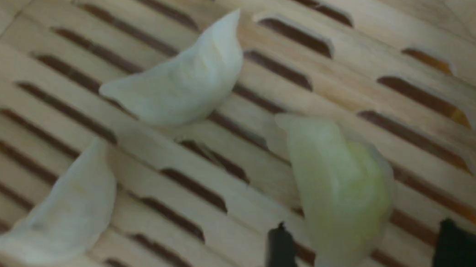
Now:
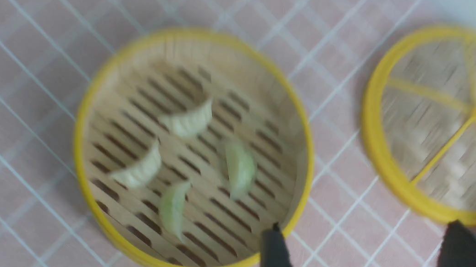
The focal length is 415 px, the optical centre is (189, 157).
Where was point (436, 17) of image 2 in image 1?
out of view
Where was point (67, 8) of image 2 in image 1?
out of view
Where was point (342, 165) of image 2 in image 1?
out of view
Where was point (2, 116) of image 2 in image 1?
out of view
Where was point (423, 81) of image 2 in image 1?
out of view
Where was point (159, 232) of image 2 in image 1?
out of view
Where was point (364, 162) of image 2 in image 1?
out of view
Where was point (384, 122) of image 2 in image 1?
out of view
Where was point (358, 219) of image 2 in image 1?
out of view
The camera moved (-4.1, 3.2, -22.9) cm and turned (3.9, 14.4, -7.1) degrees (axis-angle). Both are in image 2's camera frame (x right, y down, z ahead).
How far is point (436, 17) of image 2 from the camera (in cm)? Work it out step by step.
Match in image 1: out of view, so can't triangulate
Depth ≈ 46.7 cm
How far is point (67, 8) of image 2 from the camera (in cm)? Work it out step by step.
Match in image 1: out of view, so can't triangulate
Depth ≈ 39.0 cm
